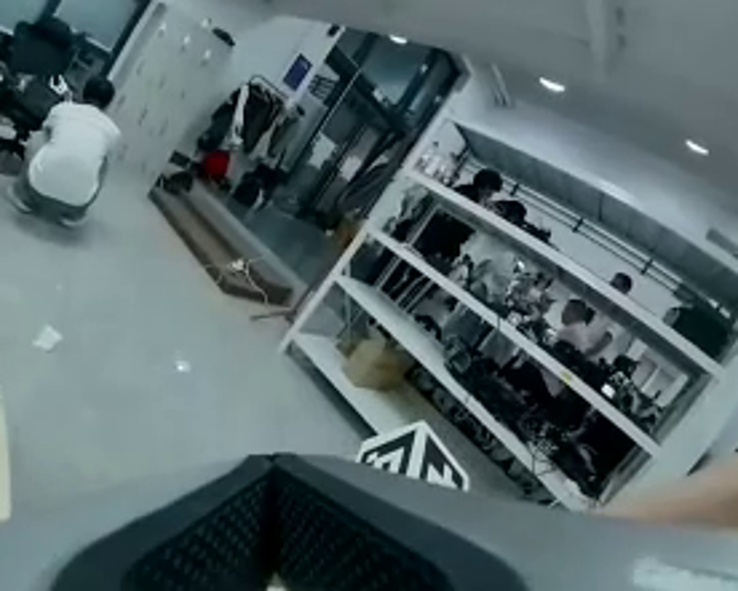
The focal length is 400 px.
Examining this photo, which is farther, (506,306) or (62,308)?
(506,306)

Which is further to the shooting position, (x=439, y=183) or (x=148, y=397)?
(x=439, y=183)

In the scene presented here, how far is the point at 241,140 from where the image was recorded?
4.445 meters

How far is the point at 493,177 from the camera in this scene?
2681mm

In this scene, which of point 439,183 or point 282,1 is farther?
point 282,1

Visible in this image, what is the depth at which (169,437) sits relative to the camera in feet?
4.389

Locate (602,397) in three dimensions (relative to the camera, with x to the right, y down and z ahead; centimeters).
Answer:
(104.5, 44.8, 175.7)

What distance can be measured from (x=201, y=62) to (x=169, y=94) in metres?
0.490

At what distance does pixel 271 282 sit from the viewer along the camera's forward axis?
3126 mm

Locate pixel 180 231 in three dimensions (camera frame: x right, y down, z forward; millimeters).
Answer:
(-1613, -556, 3201)

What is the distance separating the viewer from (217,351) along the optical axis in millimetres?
2067

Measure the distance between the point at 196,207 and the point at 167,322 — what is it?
7.034 ft

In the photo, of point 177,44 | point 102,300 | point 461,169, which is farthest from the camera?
point 177,44

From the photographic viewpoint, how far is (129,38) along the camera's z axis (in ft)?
10.811

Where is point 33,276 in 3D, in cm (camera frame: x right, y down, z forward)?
(-151.1, -6.5, 143.2)

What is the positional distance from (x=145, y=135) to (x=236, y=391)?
10.487 feet

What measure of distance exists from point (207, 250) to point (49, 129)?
152.7 centimetres

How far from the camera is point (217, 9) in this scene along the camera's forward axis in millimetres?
3687

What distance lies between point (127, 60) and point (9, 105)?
1882mm

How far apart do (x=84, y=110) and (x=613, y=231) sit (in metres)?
3.132

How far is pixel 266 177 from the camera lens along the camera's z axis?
5.099m

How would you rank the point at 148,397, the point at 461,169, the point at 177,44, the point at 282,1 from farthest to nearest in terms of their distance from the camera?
the point at 282,1
the point at 177,44
the point at 461,169
the point at 148,397

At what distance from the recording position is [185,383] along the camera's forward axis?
5.458 ft
